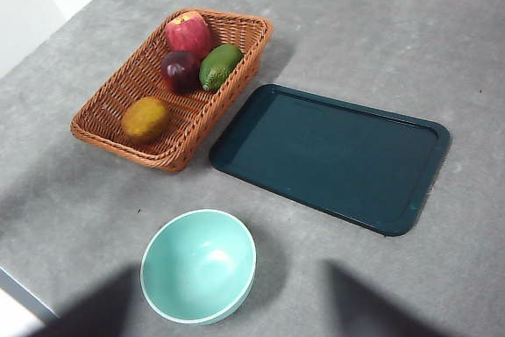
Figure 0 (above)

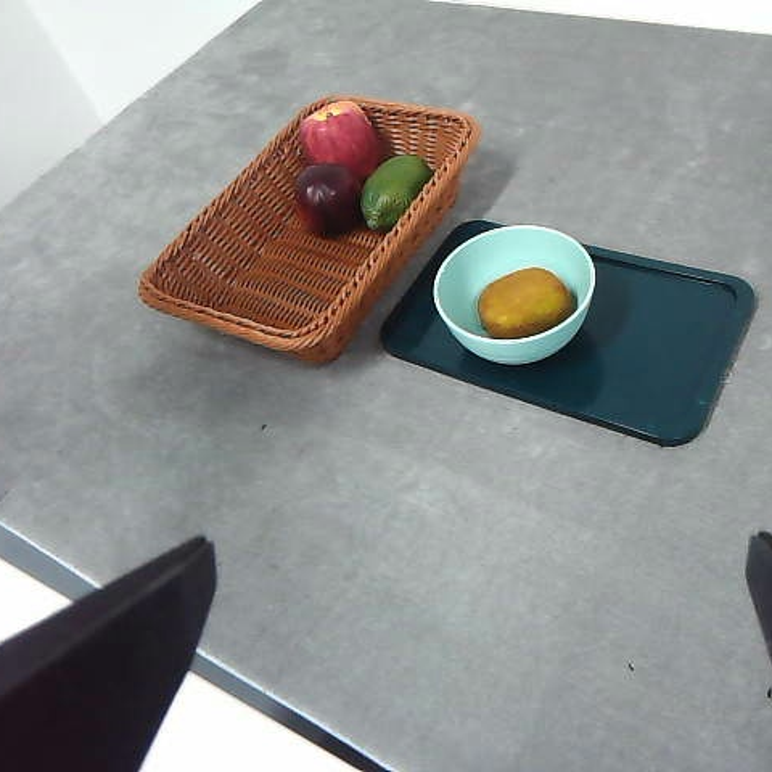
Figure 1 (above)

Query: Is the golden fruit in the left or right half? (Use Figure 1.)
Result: right
